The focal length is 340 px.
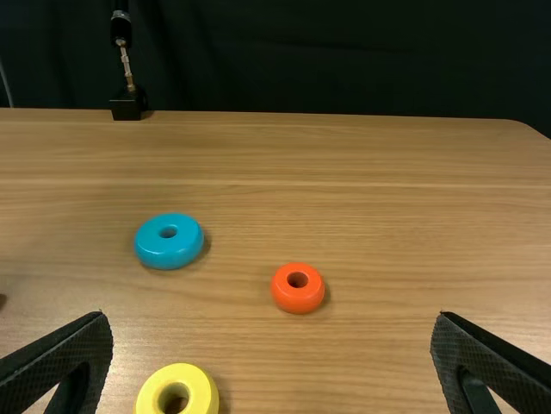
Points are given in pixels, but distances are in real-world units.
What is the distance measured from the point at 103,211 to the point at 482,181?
46.8cm

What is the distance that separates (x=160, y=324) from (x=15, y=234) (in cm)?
19.9

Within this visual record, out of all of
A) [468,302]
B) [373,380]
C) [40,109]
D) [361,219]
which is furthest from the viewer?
[40,109]

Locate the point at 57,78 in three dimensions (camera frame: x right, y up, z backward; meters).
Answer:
(-0.440, 0.268, -0.684)

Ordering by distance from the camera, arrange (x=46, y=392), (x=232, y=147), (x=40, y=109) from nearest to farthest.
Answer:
1. (x=46, y=392)
2. (x=232, y=147)
3. (x=40, y=109)

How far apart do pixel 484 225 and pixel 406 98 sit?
40.2 centimetres

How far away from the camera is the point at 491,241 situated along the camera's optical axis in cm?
34.2

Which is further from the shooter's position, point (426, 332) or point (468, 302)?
point (468, 302)

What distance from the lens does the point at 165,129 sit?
0.533m

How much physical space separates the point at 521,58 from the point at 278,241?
24.95 inches

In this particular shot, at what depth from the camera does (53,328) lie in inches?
9.84

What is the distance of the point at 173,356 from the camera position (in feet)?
0.771

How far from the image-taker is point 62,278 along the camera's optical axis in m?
0.289

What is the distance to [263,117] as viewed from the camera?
58.3 centimetres

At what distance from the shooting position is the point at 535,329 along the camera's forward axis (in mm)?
259

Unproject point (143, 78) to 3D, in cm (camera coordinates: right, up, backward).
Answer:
(-26.3, 26.9, -69.0)

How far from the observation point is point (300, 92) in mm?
686

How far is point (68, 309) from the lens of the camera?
264 mm

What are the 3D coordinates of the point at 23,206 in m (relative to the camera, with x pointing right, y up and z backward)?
(-0.274, 0.002, -0.367)

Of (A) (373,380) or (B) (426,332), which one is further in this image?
(B) (426,332)

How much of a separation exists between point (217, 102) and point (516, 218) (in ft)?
1.862

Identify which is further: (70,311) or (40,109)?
(40,109)

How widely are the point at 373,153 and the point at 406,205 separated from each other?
12.5 centimetres
